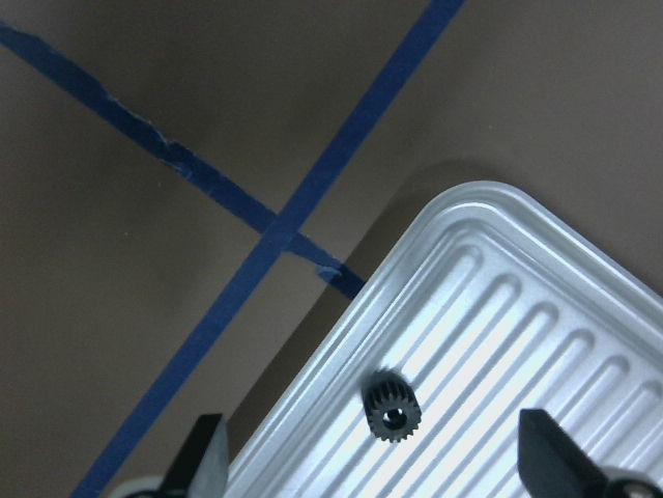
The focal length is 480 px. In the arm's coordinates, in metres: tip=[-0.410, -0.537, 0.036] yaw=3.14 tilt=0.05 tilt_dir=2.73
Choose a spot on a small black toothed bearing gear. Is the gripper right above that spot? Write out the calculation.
Small black toothed bearing gear: pixel (392, 409)
Going straight down, the gripper lands at: (359, 379)
Error right in the image ≈ 0.011 m
Error up in the image ≈ -0.006 m
Image right, in the arm's axes = (cos(yaw), sin(yaw)) = (cos(3.14), sin(3.14)) = (-1.000, 0.002)
Image up, in the arm's axes = (-sin(yaw), cos(yaw)) = (-0.002, -1.000)
Move = error right * image right + error up * image up = 0.011 * (-1.000, 0.002) + (-0.006) * (-0.002, -1.000) = (-0.011, 0.006) m
Goal = tip + move = (-0.410, -0.537) + (-0.011, 0.006) = (-0.421, -0.531) m
Distance to move = sqrt((-0.011)^2 + 0.006^2) = 0.013 m
Lined up (within 0.02 m)? 0.013 < 0.02, so yes
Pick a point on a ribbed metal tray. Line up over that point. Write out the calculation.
Ribbed metal tray: pixel (500, 313)
Going straight down, the gripper lands at: (359, 379)
Error right in the image ≈ 0.057 m
Error up in the image ≈ 0.026 m
Image right, in the arm's axes = (cos(yaw), sin(yaw)) = (cos(3.14), sin(3.14)) = (-1.000, 0.002)
Image up, in the arm's axes = (-sin(yaw), cos(yaw)) = (-0.002, -1.000)
Move = error right * image right + error up * image up = 0.057 * (-1.000, 0.002) + 0.026 * (-0.002, -1.000) = (-0.057, -0.026) m
Goal = tip + move = (-0.410, -0.537) + (-0.057, -0.026) = (-0.467, -0.563) m
Distance to move = sqrt((-0.057)^2 + (-0.026)^2) = 0.063 m
Lined up already (within 0.02 m)? 0.063 >= 0.02, so no
